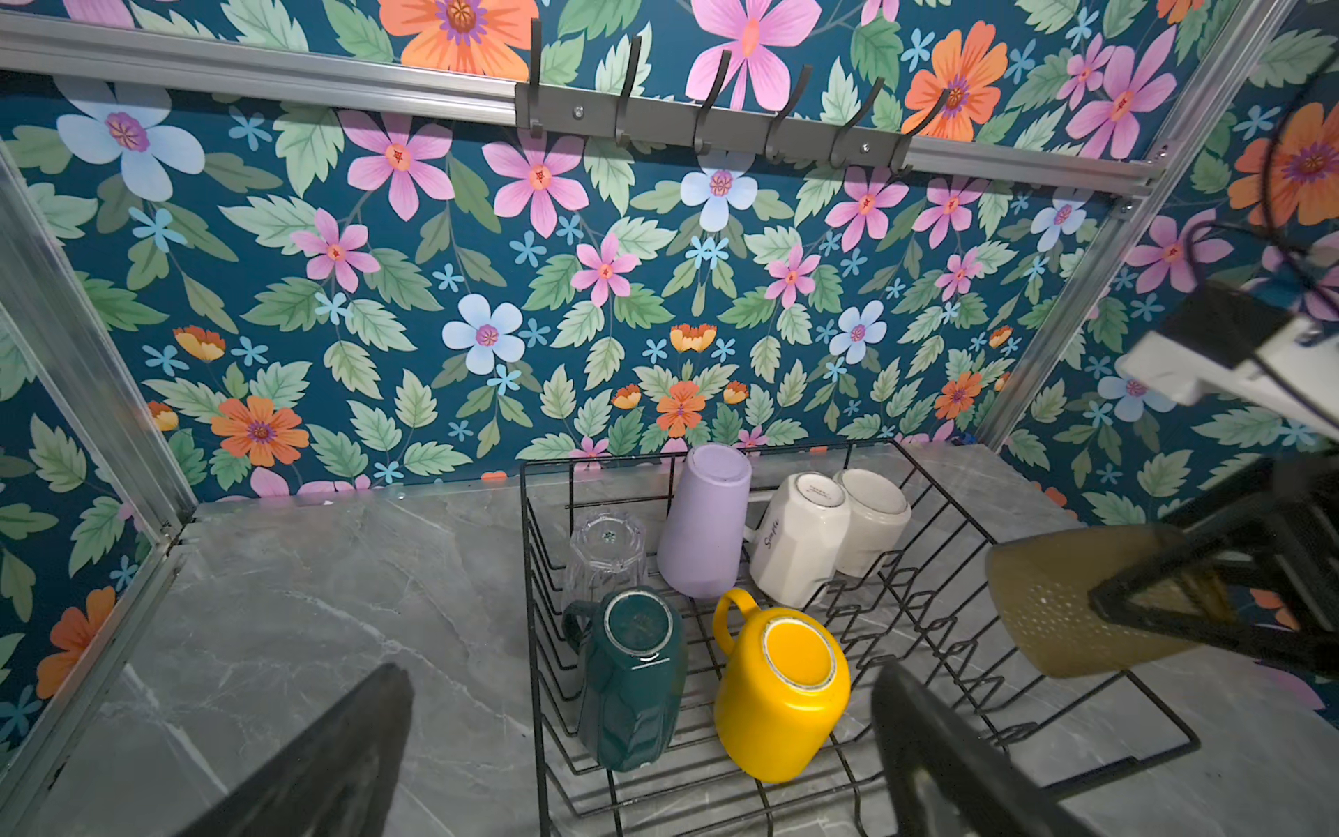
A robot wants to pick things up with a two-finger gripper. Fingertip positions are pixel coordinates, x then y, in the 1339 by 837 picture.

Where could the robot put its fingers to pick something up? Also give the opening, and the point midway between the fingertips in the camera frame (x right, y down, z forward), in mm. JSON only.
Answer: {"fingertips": [[572, 644], [699, 677]], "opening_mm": 90, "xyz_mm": [-8, 154, 321]}

